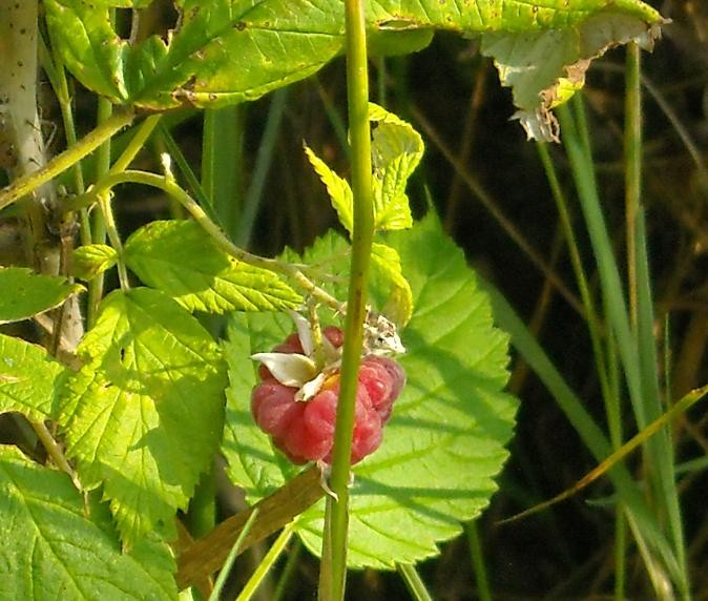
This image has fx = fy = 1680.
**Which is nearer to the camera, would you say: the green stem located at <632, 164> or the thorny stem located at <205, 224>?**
thorny stem

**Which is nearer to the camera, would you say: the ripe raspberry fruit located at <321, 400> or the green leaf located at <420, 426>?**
ripe raspberry fruit

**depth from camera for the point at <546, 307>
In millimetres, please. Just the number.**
314

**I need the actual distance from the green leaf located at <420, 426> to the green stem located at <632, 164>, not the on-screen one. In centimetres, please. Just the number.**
4.9

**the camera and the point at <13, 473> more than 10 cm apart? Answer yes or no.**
Yes.

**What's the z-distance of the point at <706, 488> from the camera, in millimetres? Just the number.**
307

